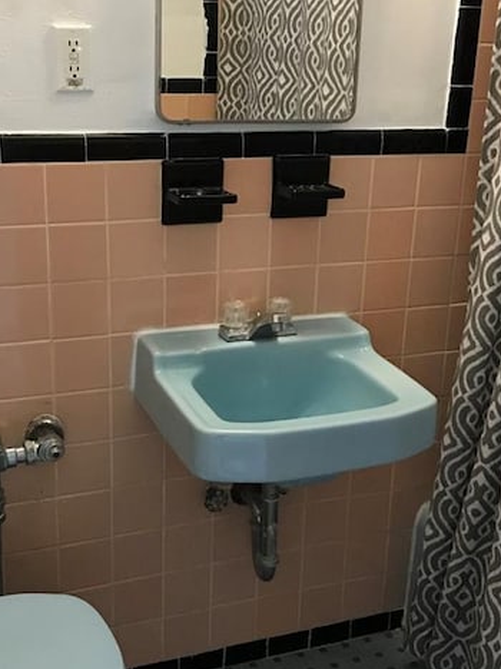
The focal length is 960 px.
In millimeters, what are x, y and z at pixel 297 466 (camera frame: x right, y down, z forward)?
(76, 215, 1554)

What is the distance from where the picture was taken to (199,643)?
215cm

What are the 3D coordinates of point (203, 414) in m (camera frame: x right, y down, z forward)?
(-0.08, 0.13, 1.60)

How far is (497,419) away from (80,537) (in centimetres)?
86

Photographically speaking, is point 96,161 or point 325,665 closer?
point 96,161

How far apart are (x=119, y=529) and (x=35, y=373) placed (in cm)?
39

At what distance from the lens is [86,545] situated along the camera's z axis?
194 cm

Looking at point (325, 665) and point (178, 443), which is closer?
point (178, 443)

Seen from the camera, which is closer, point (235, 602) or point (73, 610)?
point (73, 610)

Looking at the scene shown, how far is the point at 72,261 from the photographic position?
69.0 inches

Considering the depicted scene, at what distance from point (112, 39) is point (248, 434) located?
2.39ft

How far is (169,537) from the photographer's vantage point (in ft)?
6.63

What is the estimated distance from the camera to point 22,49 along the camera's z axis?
5.32 feet

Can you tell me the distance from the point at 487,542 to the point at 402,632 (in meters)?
0.45

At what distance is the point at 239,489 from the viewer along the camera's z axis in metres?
2.00

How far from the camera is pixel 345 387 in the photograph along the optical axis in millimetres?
1920

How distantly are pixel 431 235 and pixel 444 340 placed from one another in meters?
0.25

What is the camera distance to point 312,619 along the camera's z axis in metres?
2.25

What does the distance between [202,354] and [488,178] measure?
0.66m

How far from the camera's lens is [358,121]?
191 centimetres

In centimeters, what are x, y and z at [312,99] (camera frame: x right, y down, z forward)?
(12, -45, 185)
